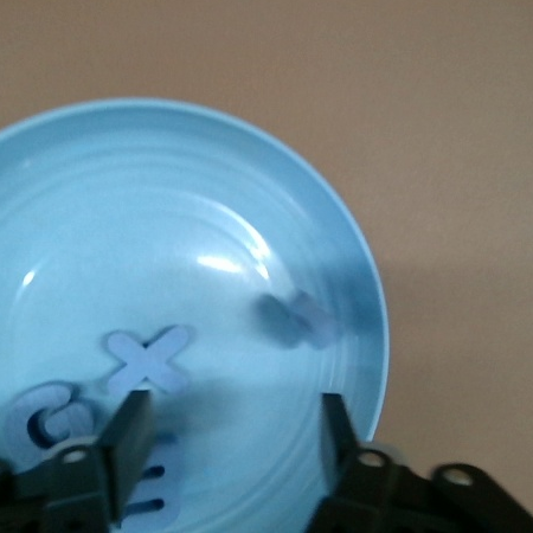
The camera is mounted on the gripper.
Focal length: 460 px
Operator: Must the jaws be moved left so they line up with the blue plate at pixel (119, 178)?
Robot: Yes
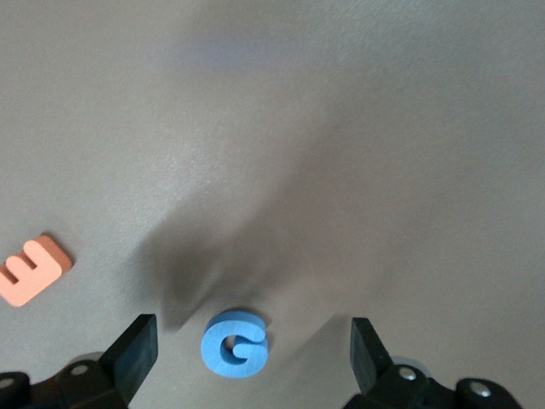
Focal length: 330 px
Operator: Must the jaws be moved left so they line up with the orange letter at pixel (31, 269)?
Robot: Yes
